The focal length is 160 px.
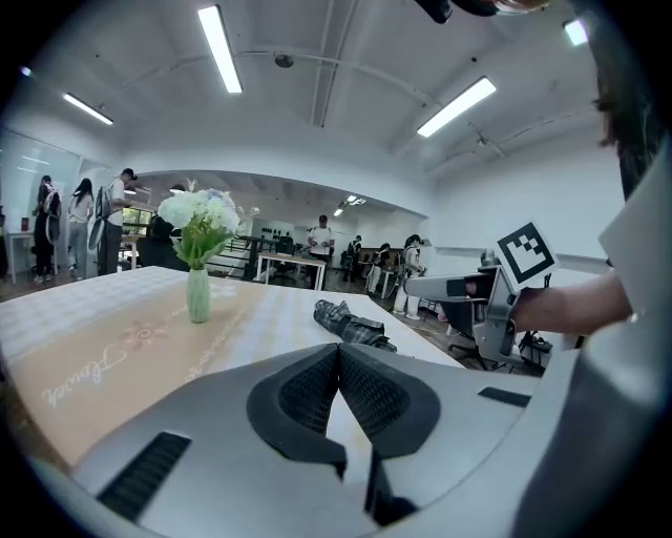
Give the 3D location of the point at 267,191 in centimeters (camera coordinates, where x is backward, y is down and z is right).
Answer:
(-471.2, -252.8, -229.8)

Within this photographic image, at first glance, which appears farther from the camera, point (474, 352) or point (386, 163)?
point (386, 163)

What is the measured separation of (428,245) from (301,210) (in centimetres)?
408.1

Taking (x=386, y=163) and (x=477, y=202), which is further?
(x=386, y=163)

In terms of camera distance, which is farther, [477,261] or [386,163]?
[386,163]

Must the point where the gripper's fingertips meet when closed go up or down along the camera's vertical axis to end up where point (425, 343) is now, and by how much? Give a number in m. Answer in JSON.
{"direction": "down", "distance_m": 0.185}

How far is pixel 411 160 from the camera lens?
322.3cm

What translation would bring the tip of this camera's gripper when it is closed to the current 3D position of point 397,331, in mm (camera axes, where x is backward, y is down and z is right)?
(-396, 165, 200)

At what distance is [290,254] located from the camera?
369.2cm

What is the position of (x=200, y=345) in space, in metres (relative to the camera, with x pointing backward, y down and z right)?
(-0.251, 0.161, -0.285)

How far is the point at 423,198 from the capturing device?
339.8cm

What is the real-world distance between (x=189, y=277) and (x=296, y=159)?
3371 mm

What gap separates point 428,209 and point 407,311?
98.45 inches

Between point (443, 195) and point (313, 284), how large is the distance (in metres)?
3.86

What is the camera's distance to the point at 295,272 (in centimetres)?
467.4

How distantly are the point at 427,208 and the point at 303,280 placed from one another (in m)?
3.86

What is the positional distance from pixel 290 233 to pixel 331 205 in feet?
5.67

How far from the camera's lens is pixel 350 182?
3.05 m

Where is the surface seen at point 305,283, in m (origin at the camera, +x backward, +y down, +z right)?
(-4.304, 0.414, -0.875)

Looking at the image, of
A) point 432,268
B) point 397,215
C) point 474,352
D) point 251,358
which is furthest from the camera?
point 397,215

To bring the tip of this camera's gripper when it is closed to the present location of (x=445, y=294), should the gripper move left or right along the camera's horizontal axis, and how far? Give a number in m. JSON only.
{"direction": "right", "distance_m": 0.123}

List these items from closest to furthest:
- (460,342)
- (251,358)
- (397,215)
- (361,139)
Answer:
(251,358), (460,342), (361,139), (397,215)

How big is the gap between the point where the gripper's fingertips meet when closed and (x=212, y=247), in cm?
35.9

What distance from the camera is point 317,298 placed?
0.73 meters

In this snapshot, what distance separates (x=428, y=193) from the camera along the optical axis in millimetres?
3417

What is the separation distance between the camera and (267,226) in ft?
16.30

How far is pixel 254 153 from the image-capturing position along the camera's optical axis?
2606 millimetres
